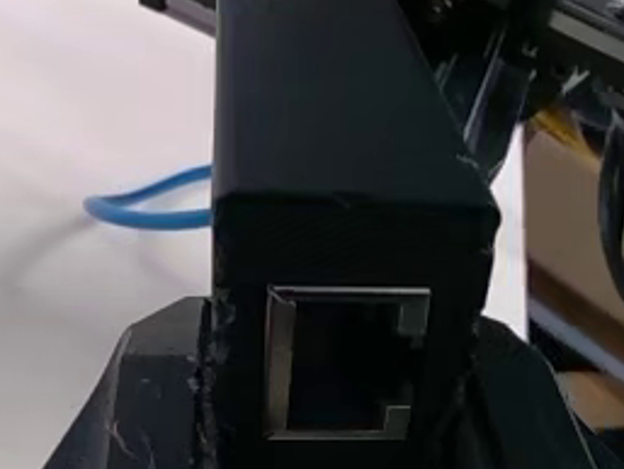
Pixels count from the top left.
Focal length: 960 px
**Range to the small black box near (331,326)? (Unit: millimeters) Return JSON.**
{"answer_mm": 73}

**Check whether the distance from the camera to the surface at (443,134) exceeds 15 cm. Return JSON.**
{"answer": false}

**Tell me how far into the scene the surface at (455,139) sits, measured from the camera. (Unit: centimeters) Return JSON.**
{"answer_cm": 8.0}

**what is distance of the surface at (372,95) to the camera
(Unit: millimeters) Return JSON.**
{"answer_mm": 85}

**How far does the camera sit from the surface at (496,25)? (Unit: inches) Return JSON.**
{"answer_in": 6.5}

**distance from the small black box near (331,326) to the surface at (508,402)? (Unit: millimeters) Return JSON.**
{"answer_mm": 17}

